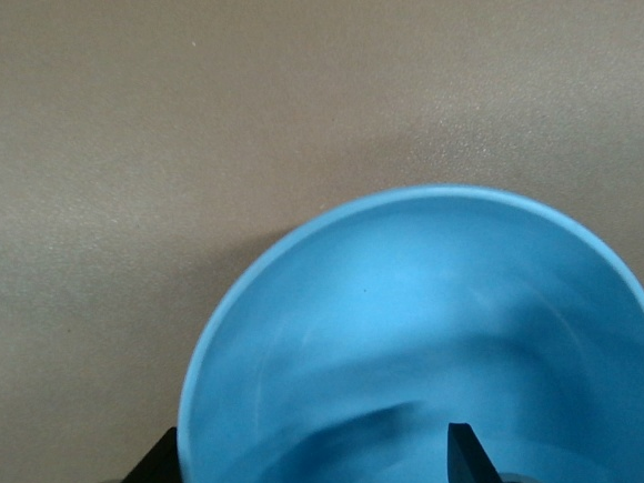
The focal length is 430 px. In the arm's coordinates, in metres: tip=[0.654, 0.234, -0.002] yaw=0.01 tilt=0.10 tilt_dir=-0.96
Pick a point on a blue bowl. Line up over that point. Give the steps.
Blue bowl: pixel (419, 310)
Where the gripper would land: (322, 433)
Error right in the image ~ 0.036 m
Error up in the image ~ 0.048 m
Image right, in the arm's axes = (cos(yaw), sin(yaw)) = (cos(0.01), sin(0.01)) = (1.000, 0.010)
Image up, in the arm's axes = (-sin(yaw), cos(yaw)) = (-0.010, 1.000)
Move = error right * image right + error up * image up = 0.036 * (1.000, 0.010) + 0.048 * (-0.010, 1.000) = (0.036, 0.048) m
Target = tip + move = (0.654, 0.234) + (0.036, 0.048) = (0.690, 0.282) m
Distance to move = sqrt(0.036**2 + 0.048**2) = 0.060 m
Lined up to begin with (within 0.02 m)? 0.060 >= 0.02, so no
